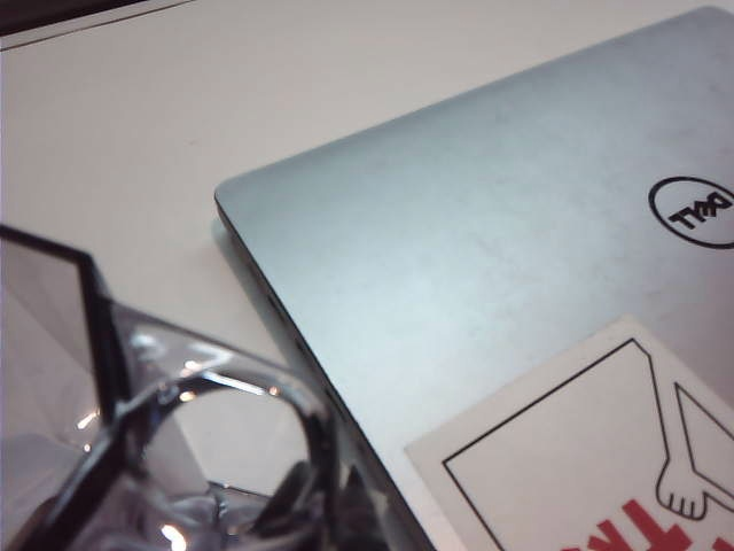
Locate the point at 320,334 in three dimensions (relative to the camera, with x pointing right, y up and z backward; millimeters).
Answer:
(-18, -19, -167)

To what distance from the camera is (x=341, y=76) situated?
295 millimetres

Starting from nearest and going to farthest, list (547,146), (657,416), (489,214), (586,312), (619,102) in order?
(657,416) → (586,312) → (489,214) → (547,146) → (619,102)

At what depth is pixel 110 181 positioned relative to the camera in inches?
9.33

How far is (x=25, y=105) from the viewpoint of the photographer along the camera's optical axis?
0.886 feet

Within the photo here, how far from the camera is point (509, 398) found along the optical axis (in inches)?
6.16

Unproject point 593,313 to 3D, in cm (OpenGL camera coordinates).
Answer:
(7.3, -1.2, -17.6)

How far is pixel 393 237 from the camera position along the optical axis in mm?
194

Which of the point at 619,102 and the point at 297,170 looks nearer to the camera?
the point at 297,170

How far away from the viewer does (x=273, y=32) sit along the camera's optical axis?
0.321 metres

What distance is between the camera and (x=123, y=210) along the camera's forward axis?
22.7cm

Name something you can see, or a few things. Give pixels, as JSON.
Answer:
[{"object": "cup", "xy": [173, 460]}]

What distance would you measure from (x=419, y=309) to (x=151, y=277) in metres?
0.108

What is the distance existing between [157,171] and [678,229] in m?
0.223

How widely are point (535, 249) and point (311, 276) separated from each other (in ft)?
0.271

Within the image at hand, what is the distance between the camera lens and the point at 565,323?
173mm

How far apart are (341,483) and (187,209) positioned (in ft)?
0.470

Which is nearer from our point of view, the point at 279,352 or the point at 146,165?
the point at 279,352
